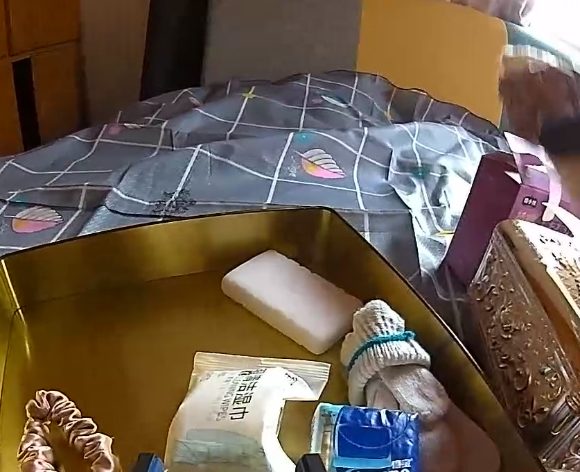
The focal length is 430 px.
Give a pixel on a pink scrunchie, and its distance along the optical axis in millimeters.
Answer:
(68, 449), 190 millimeters

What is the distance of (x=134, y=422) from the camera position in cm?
22.2

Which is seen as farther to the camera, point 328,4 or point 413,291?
point 328,4

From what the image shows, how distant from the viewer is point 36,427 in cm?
18.7

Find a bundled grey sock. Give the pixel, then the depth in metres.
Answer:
(389,366), 0.234 metres

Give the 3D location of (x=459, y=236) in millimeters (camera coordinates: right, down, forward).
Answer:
(169, -7, 403)

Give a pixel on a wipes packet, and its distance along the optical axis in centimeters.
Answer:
[230, 421], 17.7 centimeters

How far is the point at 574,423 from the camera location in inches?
6.69

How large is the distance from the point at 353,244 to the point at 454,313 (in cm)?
11.3

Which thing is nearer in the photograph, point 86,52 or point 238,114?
point 238,114

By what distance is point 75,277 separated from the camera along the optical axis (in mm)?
309

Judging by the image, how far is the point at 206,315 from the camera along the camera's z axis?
0.310 m

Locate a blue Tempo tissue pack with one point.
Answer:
(376,462)

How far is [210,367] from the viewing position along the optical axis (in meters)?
0.249

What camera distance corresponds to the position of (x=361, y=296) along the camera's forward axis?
13.04 inches

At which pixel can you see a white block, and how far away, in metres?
(294, 299), 0.312 metres

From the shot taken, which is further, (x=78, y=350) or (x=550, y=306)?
(x=78, y=350)

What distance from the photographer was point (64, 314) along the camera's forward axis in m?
0.296

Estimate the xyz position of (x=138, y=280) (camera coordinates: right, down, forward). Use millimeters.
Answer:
(-124, 34, 334)

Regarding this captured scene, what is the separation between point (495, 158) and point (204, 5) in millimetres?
1003

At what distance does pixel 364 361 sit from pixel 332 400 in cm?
3.7

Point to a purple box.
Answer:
(502, 212)

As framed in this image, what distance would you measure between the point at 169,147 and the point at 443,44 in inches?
30.20
